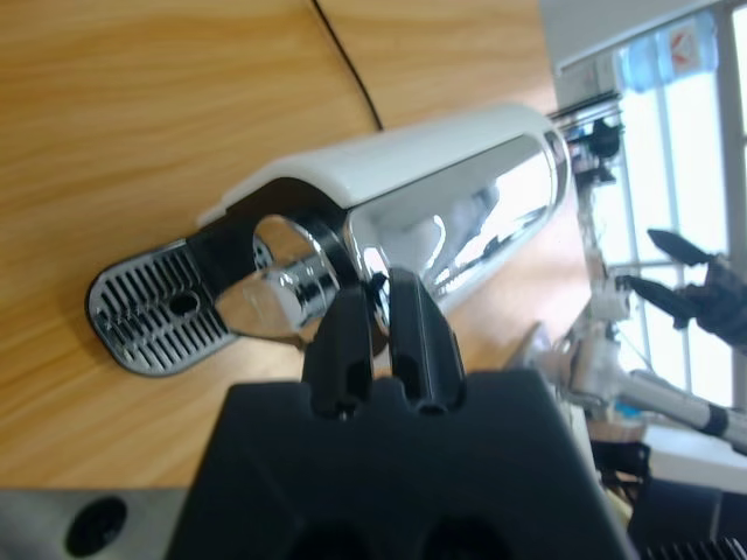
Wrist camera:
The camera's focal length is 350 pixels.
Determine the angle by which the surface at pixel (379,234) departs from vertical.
approximately 79 degrees
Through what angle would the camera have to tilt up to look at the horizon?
approximately 48 degrees
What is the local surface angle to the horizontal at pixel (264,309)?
approximately 67 degrees
